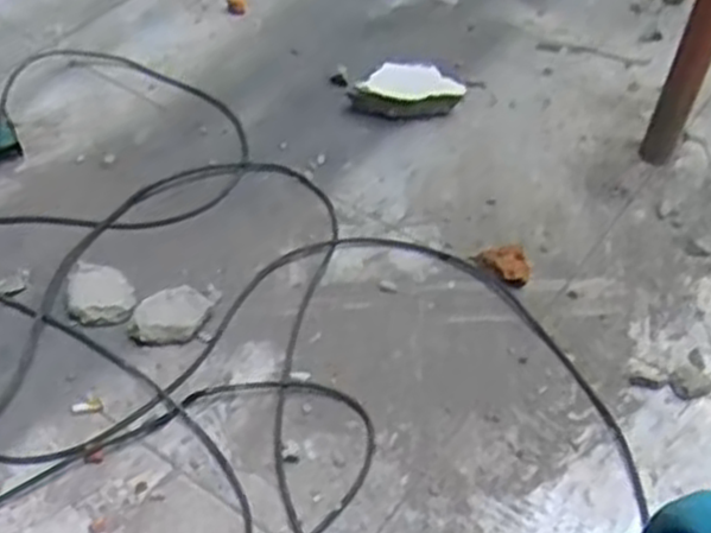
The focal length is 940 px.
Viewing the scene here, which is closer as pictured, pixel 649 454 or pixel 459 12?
pixel 649 454

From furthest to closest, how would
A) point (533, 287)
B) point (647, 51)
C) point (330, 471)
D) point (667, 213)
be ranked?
point (647, 51)
point (667, 213)
point (533, 287)
point (330, 471)

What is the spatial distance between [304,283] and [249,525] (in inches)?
11.75

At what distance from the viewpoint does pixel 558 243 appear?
1.118 m

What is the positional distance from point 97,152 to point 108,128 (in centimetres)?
4.7

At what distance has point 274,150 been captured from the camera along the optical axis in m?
1.201

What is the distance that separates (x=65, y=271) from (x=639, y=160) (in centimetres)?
73.1

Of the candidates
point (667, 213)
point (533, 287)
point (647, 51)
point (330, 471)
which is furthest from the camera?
point (647, 51)

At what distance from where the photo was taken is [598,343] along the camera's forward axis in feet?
3.348

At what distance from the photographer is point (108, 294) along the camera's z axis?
99.4 centimetres

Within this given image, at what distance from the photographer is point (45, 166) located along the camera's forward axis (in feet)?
3.756

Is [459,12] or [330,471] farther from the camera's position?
[459,12]

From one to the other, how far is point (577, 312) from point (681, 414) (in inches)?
6.22

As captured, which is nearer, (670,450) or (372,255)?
(670,450)

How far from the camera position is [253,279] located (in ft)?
3.399

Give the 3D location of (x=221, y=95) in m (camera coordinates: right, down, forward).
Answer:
(-0.181, -0.231, 1.261)

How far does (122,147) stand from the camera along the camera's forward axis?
118.5 centimetres

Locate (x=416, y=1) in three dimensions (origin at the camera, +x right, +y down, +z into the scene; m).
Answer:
(0.094, -0.415, 1.480)

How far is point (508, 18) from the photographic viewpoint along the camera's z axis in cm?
146.6

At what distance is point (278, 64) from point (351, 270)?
39.4 centimetres

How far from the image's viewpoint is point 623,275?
3.575 feet

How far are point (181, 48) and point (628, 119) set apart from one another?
635mm

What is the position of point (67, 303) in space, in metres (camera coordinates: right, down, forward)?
(-0.308, 0.039, 0.984)
